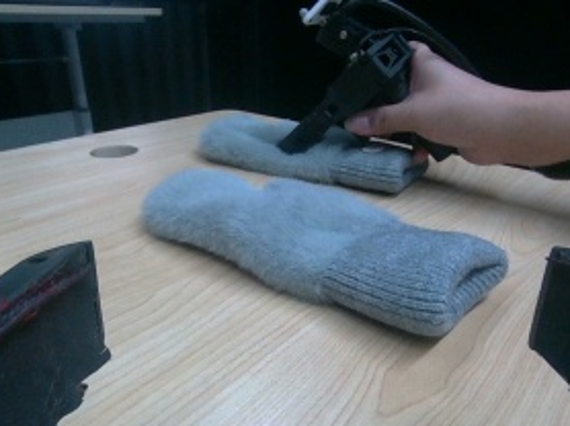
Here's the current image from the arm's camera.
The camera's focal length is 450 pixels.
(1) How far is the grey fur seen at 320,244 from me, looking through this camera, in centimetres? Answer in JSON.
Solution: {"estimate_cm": 24}
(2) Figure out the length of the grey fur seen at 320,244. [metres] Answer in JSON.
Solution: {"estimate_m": 0.21}
